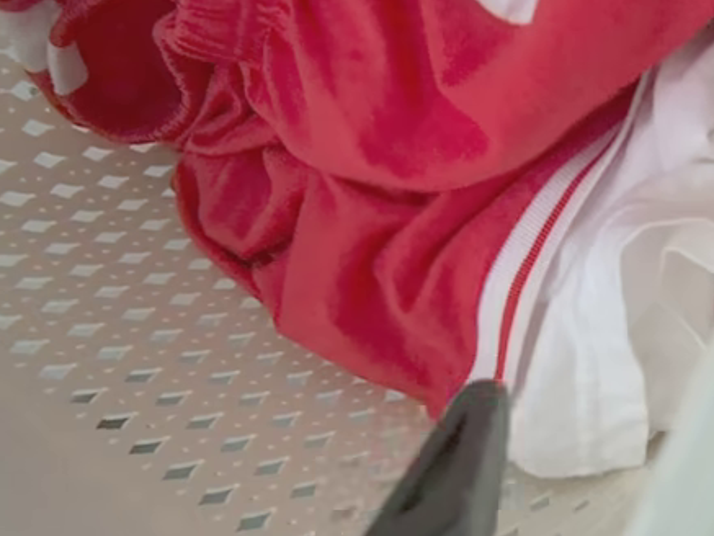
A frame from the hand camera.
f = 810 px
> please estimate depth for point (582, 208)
18.7 centimetres.
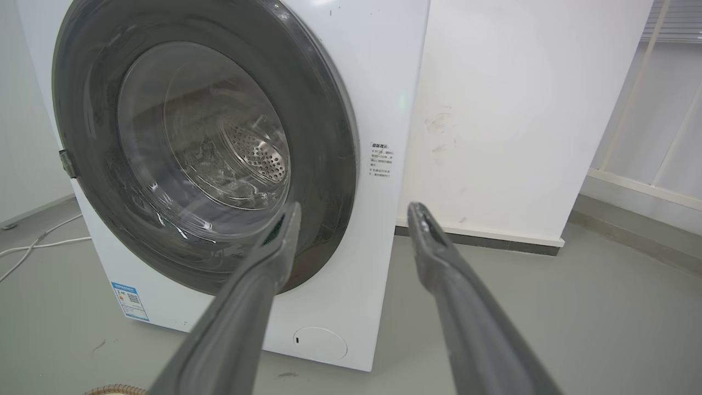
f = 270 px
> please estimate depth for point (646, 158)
98.7 centimetres.
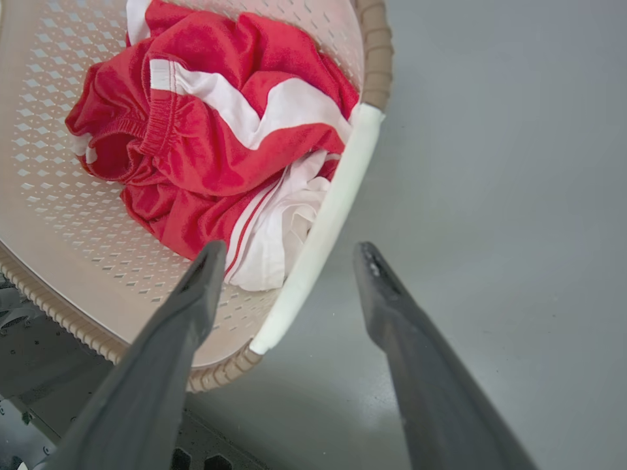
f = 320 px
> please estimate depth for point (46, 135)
29.3 centimetres.
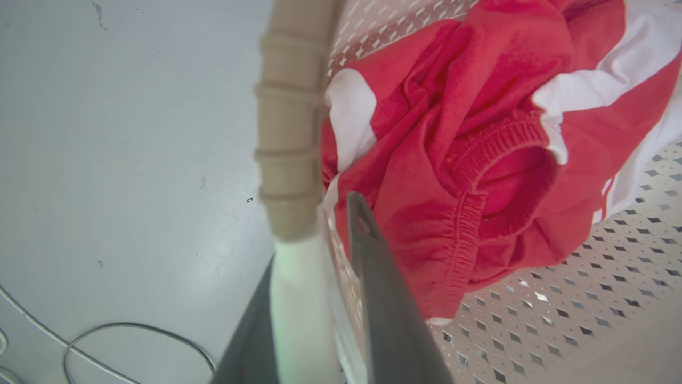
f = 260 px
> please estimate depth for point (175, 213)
42.7 centimetres.
